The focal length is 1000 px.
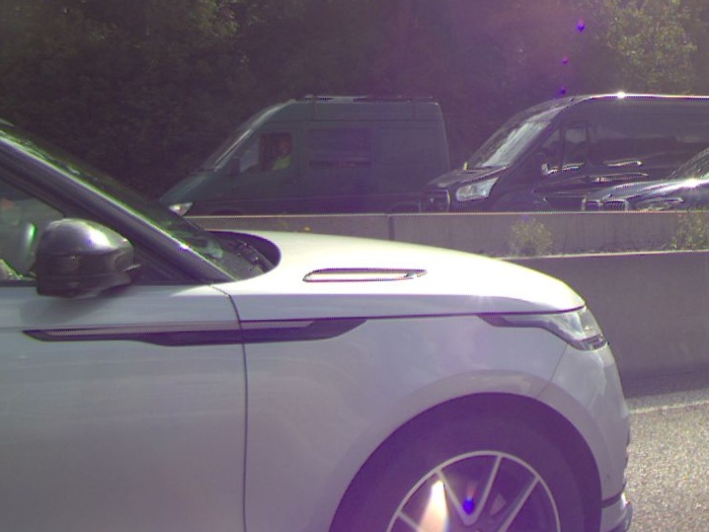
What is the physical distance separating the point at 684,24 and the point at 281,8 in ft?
107

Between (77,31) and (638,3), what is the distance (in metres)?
31.3

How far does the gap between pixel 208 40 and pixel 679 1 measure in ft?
126

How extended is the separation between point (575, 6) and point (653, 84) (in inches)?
351

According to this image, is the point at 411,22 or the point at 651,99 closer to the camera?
the point at 411,22

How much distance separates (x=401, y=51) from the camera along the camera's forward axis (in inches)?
1639

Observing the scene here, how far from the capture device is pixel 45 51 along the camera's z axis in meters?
44.5

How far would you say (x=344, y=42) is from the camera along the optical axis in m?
42.3

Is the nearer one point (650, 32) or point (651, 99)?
point (651, 99)

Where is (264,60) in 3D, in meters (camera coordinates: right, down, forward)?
(-3.71, -8.37, 42.99)

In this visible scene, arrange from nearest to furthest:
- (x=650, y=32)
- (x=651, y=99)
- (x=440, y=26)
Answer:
(x=440, y=26)
(x=651, y=99)
(x=650, y=32)

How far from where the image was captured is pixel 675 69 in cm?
5634

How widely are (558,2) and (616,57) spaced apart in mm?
6623

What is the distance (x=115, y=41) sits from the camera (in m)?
40.4

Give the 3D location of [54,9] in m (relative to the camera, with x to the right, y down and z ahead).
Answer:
(-12.54, -10.58, 44.54)

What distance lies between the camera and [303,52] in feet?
133

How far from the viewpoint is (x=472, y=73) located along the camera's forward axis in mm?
42471

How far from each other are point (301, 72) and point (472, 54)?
7.58 m

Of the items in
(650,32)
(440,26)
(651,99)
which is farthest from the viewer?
(650,32)

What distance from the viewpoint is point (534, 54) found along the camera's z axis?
50080mm

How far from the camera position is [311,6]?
1622 inches

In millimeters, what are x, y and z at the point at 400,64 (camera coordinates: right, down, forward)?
(1958, -8156, 41808)
